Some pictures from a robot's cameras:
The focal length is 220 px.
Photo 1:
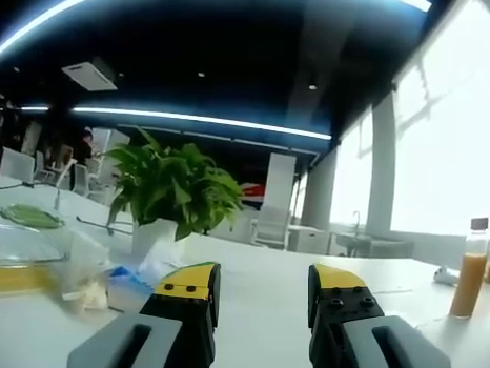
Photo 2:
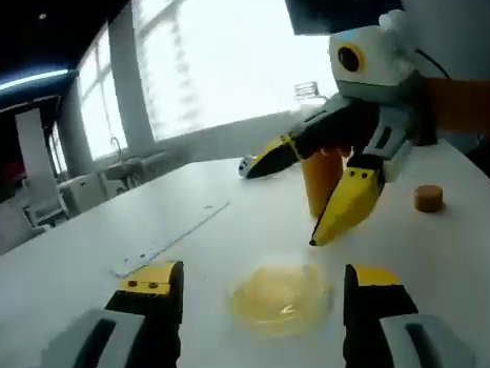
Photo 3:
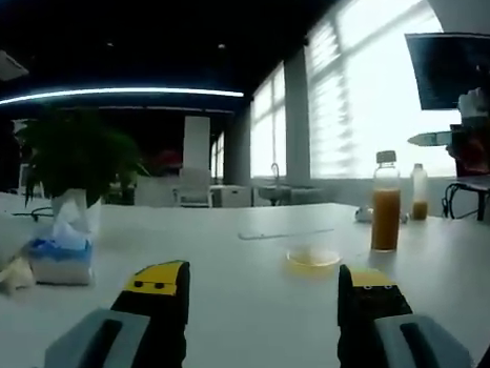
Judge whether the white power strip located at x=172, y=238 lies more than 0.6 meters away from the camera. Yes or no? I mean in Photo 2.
No.
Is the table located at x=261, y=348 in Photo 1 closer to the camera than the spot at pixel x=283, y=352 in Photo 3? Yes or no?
No.
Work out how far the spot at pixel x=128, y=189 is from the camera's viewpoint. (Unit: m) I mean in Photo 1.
About 0.43 meters.
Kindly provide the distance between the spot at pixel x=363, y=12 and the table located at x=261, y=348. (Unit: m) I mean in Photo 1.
About 2.65 meters.
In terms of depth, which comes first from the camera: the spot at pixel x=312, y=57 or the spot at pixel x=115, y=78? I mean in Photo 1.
The spot at pixel x=312, y=57.
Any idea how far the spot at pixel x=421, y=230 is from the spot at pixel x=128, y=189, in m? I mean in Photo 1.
About 2.12 meters.
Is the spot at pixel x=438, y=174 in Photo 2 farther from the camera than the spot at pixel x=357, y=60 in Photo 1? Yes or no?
No.
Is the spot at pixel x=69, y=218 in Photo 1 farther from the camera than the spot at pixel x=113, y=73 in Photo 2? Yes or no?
No.
